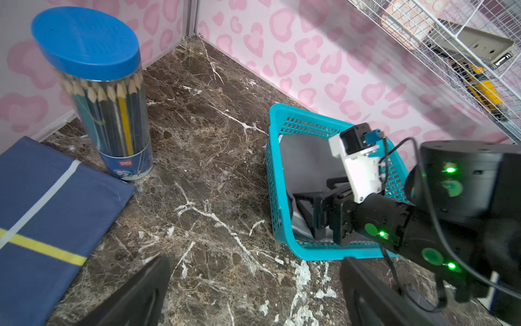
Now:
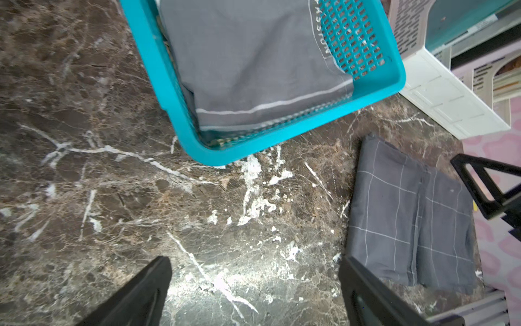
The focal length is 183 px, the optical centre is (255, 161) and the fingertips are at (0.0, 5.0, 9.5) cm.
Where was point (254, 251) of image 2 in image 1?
out of view
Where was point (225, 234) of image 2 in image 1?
out of view
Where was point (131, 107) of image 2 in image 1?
[235, 194]
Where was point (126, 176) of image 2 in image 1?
[216, 240]
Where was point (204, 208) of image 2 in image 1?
[260, 294]
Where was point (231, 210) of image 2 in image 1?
[280, 308]
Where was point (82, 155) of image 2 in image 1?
[197, 214]
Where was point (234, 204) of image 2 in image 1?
[283, 303]
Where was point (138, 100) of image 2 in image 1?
[240, 191]
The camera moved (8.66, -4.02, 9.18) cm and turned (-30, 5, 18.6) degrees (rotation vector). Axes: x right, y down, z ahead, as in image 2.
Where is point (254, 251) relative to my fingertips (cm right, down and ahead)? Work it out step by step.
Match in image 1: out of view, so can't triangulate
Depth ≈ 27.1 cm
Right of the camera ≈ -0.2 cm
Down from the camera ≈ 12.5 cm
From the fingertips = (right, down, depth) - fingertips = (-0.2, 12.5, 27.1) - (0.0, 5.0, 9.5) = (-0.2, 7.5, 17.6) cm
Between the fingers? no
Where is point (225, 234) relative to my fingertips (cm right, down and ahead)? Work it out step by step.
Match in image 1: out of view, so can't triangulate
Depth ≈ 26.1 cm
Right of the camera ≈ -4.4 cm
Down from the camera ≈ 9.8 cm
From the fingertips = (right, down, depth) - fingertips = (-4.4, 9.8, 26.1) - (0.0, 5.0, 9.5) = (-4.4, 4.8, 16.6) cm
Between the fingers? no
